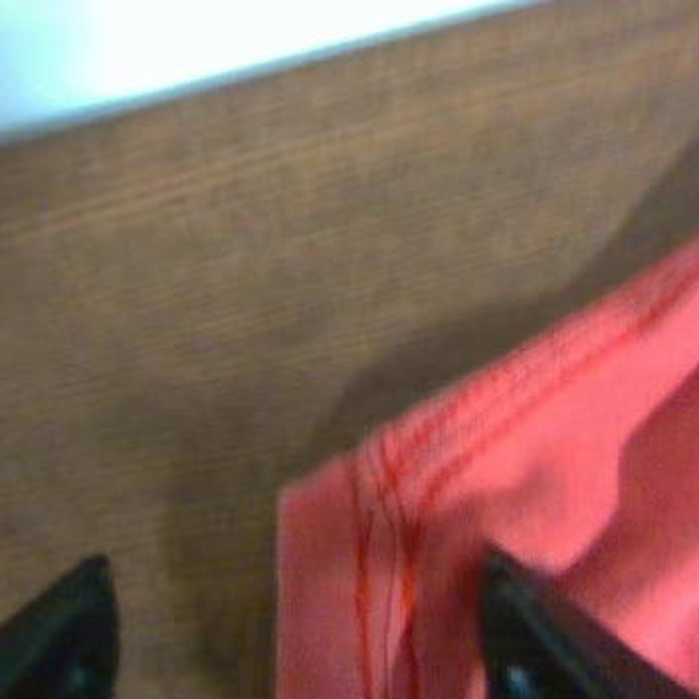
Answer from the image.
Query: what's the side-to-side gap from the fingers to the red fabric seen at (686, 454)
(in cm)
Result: Around 6 centimeters to the right.
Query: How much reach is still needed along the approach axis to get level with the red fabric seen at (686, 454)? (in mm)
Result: Estimated 8 millimeters.
